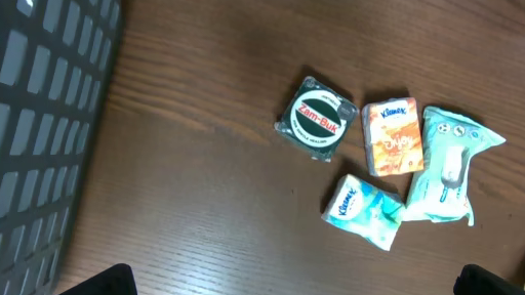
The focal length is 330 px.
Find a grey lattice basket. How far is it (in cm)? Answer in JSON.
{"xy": [40, 27], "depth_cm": 17.6}
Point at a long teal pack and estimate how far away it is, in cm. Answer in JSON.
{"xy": [457, 137], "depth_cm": 33.5}
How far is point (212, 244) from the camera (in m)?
0.336
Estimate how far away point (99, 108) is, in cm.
30.2
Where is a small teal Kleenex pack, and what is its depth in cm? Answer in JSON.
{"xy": [364, 209], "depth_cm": 32.2}
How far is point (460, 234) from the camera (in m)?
0.373
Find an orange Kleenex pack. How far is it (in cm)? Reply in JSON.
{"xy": [391, 125], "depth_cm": 32.8}
